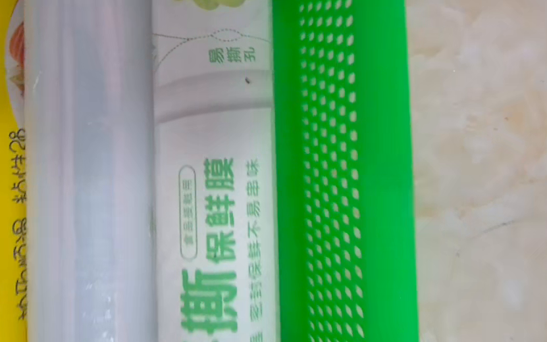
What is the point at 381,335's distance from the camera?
0.166 meters

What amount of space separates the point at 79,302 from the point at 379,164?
4.75 inches

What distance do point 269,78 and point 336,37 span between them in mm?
37

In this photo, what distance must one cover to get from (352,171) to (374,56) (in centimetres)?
4.4

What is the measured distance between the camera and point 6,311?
0.565 ft

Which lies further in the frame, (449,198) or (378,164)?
(449,198)

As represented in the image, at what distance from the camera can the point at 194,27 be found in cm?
16.1

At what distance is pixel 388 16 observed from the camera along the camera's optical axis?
6.38 inches

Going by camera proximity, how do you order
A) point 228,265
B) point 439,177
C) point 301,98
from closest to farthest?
point 228,265
point 301,98
point 439,177

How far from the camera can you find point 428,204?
0.258 meters

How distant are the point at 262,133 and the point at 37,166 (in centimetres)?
8.5

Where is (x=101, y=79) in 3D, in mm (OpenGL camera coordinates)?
(-65, 33, -170)

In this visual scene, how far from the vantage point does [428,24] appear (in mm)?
256

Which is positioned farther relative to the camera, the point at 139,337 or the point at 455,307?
the point at 455,307

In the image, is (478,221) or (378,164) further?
(478,221)

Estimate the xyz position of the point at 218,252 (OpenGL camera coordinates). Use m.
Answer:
(-0.019, -0.027, -0.160)

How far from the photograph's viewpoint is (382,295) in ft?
0.542

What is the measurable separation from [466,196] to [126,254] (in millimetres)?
193

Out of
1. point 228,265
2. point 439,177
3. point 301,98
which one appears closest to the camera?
point 228,265

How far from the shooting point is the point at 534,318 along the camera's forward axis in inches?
10.33

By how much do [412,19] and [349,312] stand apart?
0.541ft

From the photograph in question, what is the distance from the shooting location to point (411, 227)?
0.164 m

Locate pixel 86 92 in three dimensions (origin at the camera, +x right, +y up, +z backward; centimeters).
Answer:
(-7.0, 2.8, -17.0)
